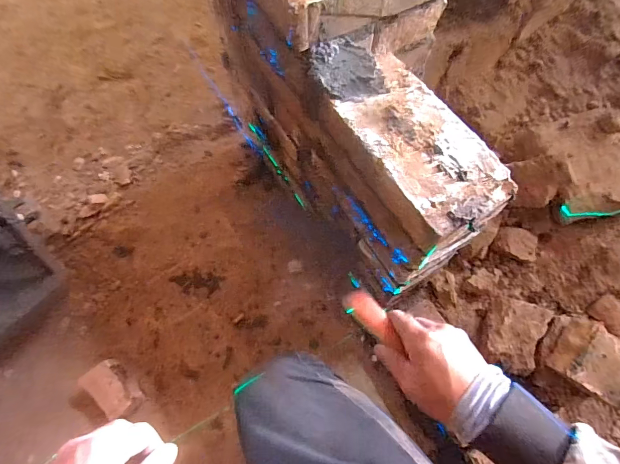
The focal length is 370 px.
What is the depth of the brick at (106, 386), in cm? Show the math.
Edges: (92, 367), (133, 412)
Real span ≈ 11.5 cm
Span in pixels = √((133 − 92)² + (412 − 367)²) = 61 px
Distance from the camera = focal length × real span / span in pixels = 370 × 11.5 / 61 = 69.8 cm
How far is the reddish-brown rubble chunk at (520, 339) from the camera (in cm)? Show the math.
Edges: (534, 303), (508, 372)
Real span ≈ 14.5 cm
Span in pixels = √((534 − 508)² + (372 − 303)²) = 74 px
Distance from the camera = focal length × real span / span in pixels = 370 × 14.5 / 74 = 72.5 cm
